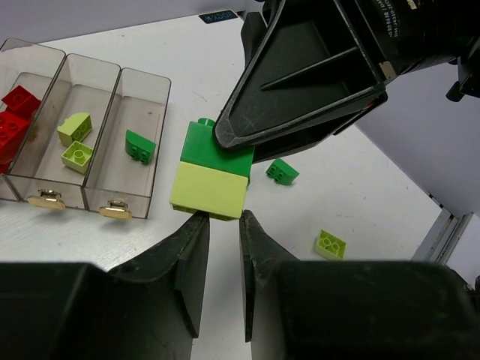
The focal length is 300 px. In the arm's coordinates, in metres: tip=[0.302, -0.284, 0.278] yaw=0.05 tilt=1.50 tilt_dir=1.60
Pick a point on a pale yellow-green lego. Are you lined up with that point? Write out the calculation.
Pale yellow-green lego: at (214, 191)
Going straight down, the gripper lands at: (223, 215)
Error right in the image ≈ -0.011 m
Error up in the image ≈ -0.002 m
Image right, in the arm's axes = (cos(yaw), sin(yaw)) = (cos(0.05), sin(0.05)) = (0.999, 0.050)
Image up, in the arm's axes = (-sin(yaw), cos(yaw)) = (-0.050, 0.999)
Move = error right · image right + error up · image up = -0.011 · (0.999, 0.050) + (-0.002) · (-0.050, 0.999) = (-0.011, -0.003) m
Target = tip + move = (0.302, -0.284) + (-0.011, -0.003) = (0.291, -0.287) m
Distance to move = √((-0.011)² + (-0.003)²) = 0.011 m
Lined up (within 0.02 m)? 0.011 < 0.02, so yes
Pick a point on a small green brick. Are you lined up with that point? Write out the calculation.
Small green brick: at (76, 157)
Going straight down, the gripper lands at: (223, 215)
Error right in the image ≈ -0.145 m
Error up in the image ≈ 0.181 m
Image right, in the arm's axes = (cos(yaw), sin(yaw)) = (cos(0.05), sin(0.05)) = (0.999, 0.050)
Image up, in the arm's axes = (-sin(yaw), cos(yaw)) = (-0.050, 0.999)
Move = error right · image right + error up · image up = -0.145 · (0.999, 0.050) + 0.181 · (-0.050, 0.999) = (-0.154, 0.174) m
Target = tip + move = (0.302, -0.284) + (-0.154, 0.174) = (0.148, -0.110) m
Distance to move = √((-0.154)² + 0.174²) = 0.232 m
Lined up (within 0.02 m)? 0.232 ≥ 0.02, so no
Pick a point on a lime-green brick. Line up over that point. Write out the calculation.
Lime-green brick: at (76, 127)
Going straight down, the gripper lands at: (223, 215)
Error right in the image ≈ -0.156 m
Error up in the image ≈ 0.223 m
Image right, in the arm's axes = (cos(yaw), sin(yaw)) = (cos(0.05), sin(0.05)) = (0.999, 0.050)
Image up, in the arm's axes = (-sin(yaw), cos(yaw)) = (-0.050, 0.999)
Move = error right · image right + error up · image up = -0.156 · (0.999, 0.050) + 0.223 · (-0.050, 0.999) = (-0.167, 0.215) m
Target = tip + move = (0.302, -0.284) + (-0.167, 0.215) = (0.135, -0.069) m
Distance to move = √((-0.167)² + 0.215²) = 0.272 m
Lined up before moving (within 0.02 m)? 0.272 ≥ 0.02, so no
